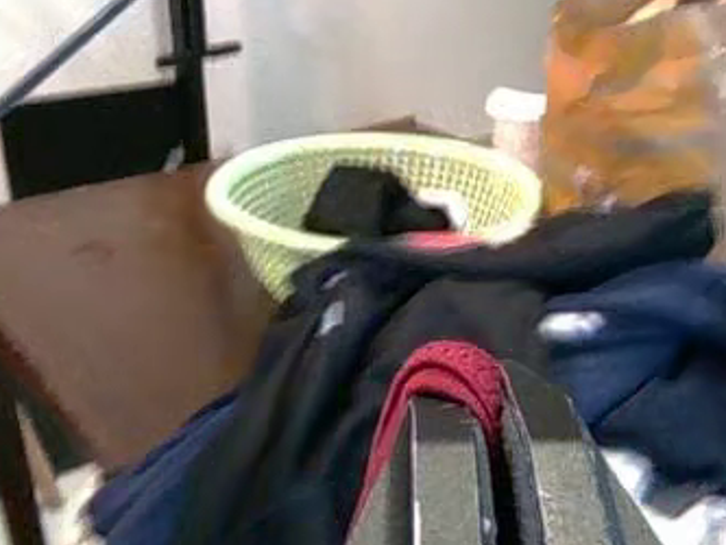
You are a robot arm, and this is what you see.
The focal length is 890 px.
[INFO] distance the spot at pixel (709, 371) to the spot at pixel (705, 229) (inches): 3
[INFO] distance the spot at pixel (639, 271) to the spot at pixel (319, 153) (inches): 20
[INFO] distance the spot at pixel (437, 142) to the spot at pixel (408, 373) (inches): 29
[INFO] closest to lens, the spot at pixel (99, 421) or the spot at pixel (639, 271): spot at pixel (639, 271)
